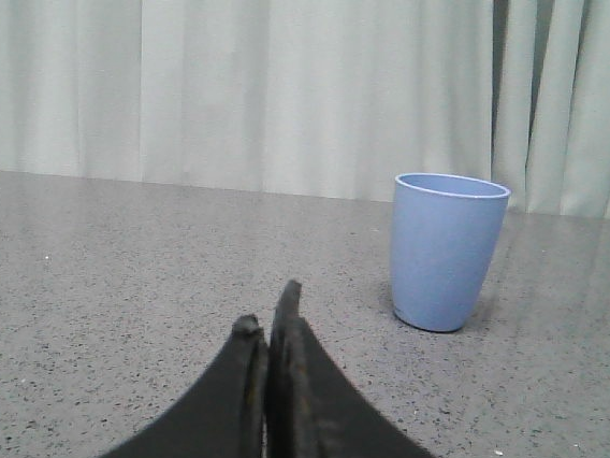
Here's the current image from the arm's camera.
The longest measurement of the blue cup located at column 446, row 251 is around 0.120 metres.
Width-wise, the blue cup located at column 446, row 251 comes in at 0.068 metres.
